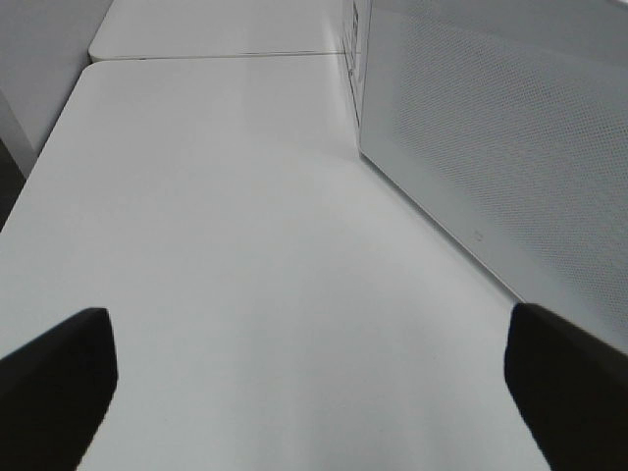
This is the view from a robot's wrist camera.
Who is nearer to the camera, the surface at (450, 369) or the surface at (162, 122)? surface at (450, 369)
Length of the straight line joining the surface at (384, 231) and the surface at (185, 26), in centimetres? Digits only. 47.8
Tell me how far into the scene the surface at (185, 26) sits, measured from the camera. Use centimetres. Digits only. 71.9
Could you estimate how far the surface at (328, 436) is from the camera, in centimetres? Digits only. 31.8
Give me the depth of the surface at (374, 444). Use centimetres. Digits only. 31.3
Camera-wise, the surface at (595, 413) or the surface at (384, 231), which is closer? surface at (595, 413)
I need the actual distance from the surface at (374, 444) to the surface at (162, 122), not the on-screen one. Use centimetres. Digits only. 41.9
